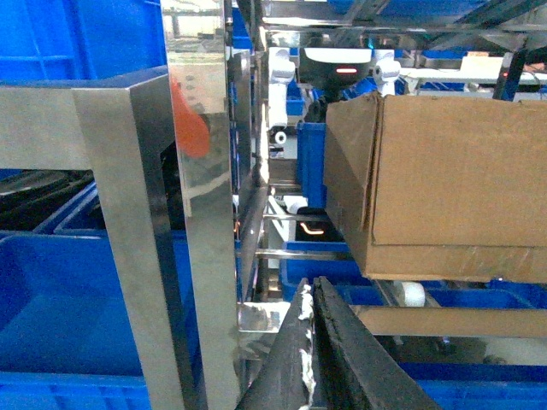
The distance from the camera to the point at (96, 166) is 9.3 in.
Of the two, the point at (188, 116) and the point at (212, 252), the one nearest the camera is the point at (188, 116).
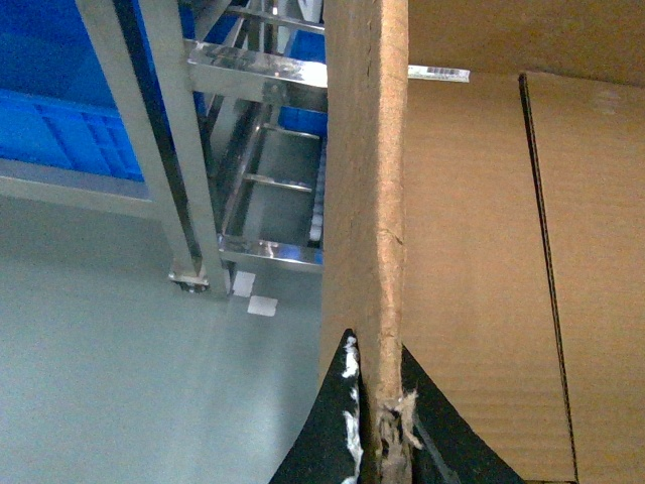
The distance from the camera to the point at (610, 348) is 10.1 in.
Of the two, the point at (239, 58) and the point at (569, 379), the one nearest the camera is the point at (569, 379).
